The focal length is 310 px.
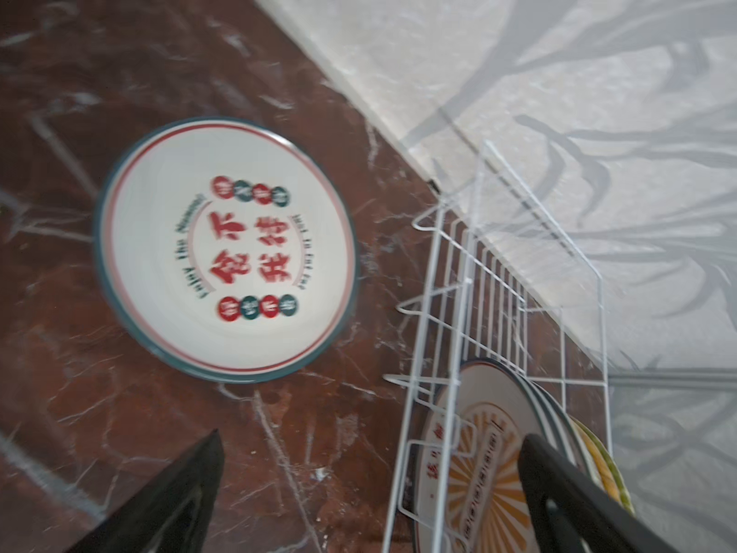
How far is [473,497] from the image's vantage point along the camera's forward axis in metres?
0.280

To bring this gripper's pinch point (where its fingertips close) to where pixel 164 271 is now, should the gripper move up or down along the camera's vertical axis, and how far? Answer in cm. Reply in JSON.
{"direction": "up", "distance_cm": 5.4}

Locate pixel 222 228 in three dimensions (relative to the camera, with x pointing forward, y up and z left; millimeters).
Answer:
(250, 36, 117)

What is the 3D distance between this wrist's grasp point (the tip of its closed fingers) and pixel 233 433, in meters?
0.187

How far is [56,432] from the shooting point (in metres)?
0.182

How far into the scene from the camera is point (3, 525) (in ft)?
0.541

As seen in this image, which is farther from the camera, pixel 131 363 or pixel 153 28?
pixel 153 28

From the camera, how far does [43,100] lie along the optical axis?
0.203 m

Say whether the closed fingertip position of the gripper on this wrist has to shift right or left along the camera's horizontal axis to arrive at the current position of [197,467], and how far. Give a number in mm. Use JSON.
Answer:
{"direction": "left", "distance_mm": 47}

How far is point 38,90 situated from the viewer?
0.665 feet

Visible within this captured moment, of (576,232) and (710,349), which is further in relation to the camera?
(710,349)

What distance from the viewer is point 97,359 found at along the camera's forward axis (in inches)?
7.80

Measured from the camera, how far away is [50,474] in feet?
0.583

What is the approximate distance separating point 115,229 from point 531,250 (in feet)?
1.893

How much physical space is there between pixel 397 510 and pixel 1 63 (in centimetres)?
44.8

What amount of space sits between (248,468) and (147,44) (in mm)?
325

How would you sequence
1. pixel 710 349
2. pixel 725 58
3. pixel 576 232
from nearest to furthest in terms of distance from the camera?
pixel 725 58, pixel 576 232, pixel 710 349

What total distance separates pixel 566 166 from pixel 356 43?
0.309 m

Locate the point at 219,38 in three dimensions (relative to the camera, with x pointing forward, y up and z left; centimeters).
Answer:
(29.0, 20.8, 13.9)

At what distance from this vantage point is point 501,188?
47.1 cm

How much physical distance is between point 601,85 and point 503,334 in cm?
32.9

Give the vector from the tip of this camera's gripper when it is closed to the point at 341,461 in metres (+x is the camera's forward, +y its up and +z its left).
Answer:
(0.193, -0.110, 0.026)

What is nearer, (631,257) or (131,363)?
(131,363)

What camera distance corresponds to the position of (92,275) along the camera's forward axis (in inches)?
8.00

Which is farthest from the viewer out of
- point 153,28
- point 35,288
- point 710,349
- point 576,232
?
point 710,349

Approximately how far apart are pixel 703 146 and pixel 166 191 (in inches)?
21.39

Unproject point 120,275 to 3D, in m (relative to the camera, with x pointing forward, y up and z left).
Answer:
(0.190, 0.000, 0.151)
